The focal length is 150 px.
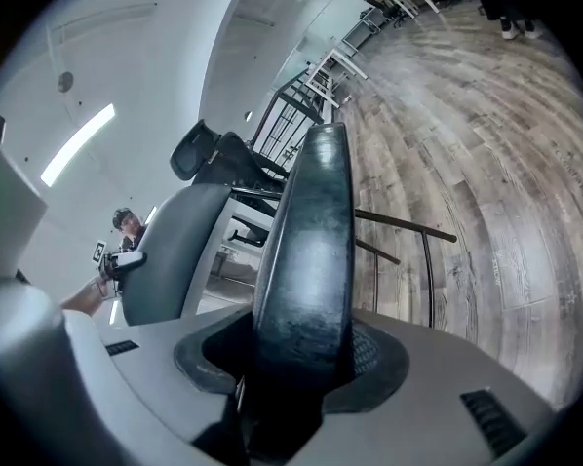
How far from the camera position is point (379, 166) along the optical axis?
891 millimetres

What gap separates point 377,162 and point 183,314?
1.384m

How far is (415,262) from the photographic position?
51.6 cm

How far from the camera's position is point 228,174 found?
2.695 feet

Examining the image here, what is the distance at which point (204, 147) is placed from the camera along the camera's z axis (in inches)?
24.81

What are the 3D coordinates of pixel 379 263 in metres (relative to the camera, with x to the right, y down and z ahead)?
(0.447, 0.157, 0.675)

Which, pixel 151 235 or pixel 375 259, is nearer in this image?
pixel 151 235

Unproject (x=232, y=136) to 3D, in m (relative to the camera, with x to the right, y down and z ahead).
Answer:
(-0.365, -0.597, 0.776)

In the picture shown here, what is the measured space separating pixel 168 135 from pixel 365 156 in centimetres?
408.0

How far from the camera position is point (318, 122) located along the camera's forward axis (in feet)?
6.907

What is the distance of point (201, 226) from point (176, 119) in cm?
347.2

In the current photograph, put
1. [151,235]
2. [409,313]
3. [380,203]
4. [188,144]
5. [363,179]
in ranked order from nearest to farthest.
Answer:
1. [151,235]
2. [409,313]
3. [188,144]
4. [380,203]
5. [363,179]

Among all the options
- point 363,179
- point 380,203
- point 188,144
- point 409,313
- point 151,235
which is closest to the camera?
point 151,235

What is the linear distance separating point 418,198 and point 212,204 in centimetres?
93.3

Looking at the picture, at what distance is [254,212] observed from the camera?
0.622 meters

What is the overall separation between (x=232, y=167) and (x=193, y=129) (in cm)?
31.6

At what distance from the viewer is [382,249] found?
689 millimetres

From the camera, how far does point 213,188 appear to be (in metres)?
0.521

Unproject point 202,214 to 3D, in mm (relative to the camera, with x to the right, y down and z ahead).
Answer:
(-320, -64, 477)

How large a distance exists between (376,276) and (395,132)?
1045 millimetres

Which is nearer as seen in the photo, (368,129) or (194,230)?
(194,230)

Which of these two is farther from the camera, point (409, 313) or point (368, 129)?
point (368, 129)

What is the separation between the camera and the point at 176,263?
41.3 centimetres
